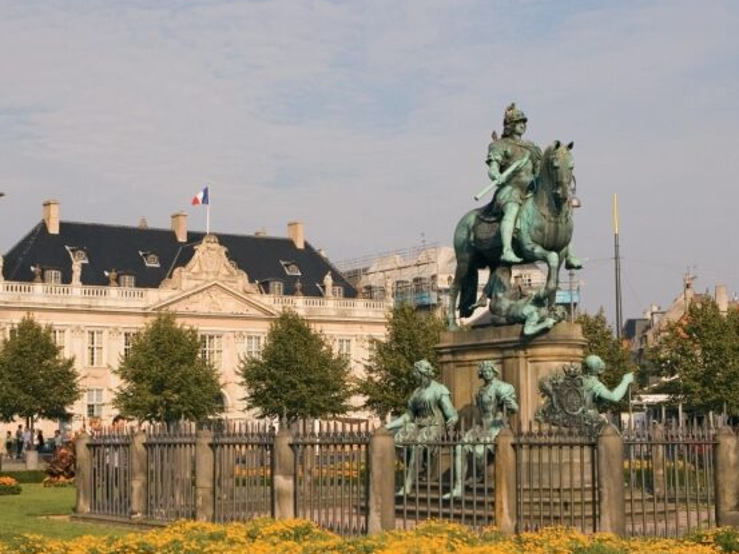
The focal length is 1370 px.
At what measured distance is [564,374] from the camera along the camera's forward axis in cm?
2296

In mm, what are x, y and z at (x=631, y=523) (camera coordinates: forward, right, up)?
(22220, 4173, -3947)

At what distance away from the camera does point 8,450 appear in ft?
219

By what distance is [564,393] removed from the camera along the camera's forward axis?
74.8 feet

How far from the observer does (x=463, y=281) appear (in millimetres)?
25297

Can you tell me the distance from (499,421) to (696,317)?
49574 millimetres

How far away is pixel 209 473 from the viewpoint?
77.8ft

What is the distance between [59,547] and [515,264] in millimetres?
10859

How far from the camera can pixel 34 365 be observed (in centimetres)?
7463

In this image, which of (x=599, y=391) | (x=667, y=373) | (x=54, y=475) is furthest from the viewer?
(x=667, y=373)

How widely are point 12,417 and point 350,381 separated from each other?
18.7m

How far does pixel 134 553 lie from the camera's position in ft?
51.9

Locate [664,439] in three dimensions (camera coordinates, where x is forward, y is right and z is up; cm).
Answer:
(2127, 450, -249)

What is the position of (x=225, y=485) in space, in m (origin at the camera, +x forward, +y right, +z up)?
(24.06, -2.54, -3.66)

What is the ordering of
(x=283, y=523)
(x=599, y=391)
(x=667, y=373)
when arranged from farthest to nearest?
(x=667, y=373), (x=599, y=391), (x=283, y=523)

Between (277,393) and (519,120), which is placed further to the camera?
(277,393)

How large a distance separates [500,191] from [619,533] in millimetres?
7221

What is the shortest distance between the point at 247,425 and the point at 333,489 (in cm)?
308

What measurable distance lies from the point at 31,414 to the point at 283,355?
14395mm

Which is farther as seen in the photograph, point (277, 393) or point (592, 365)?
point (277, 393)

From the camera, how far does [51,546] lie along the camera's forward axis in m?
16.3

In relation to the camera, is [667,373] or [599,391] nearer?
[599,391]

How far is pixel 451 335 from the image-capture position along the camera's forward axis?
2536 cm
